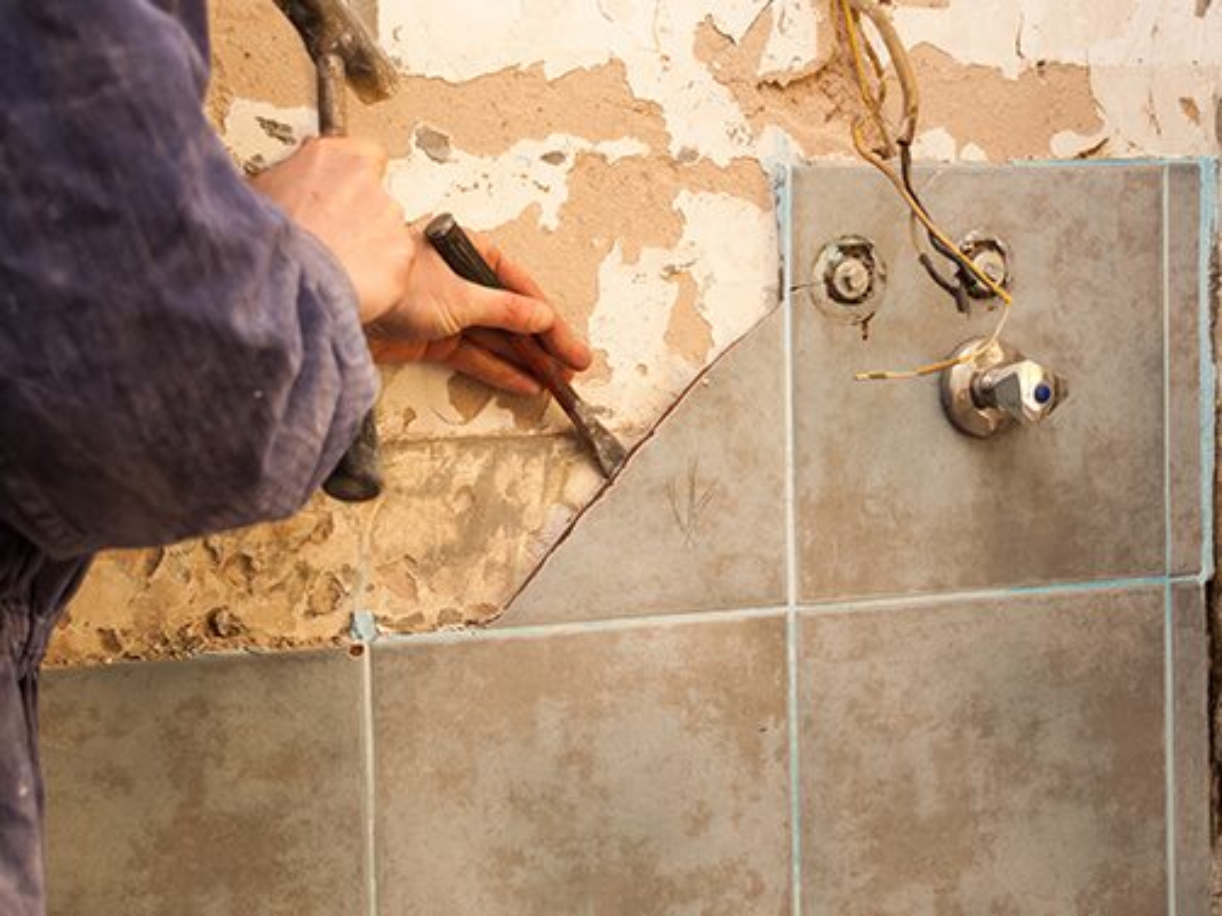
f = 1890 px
I'm checking: the square tile @ x=1014, y=477 further than 270 cm from the camera? Return a boolean.
false
which of the broken tile @ x=686, y=506 and the hammer handle @ x=365, y=443 does the camera see from farther away
the broken tile
Ranking the point at x=851, y=686 and the point at x=309, y=394 by distance from the camera, which comes out farther?
the point at x=851, y=686
What is the depth value of the point at x=1082, y=132?
112.8 cm
Tell me the distance from the camera to the point at x=246, y=445.
72.7 cm
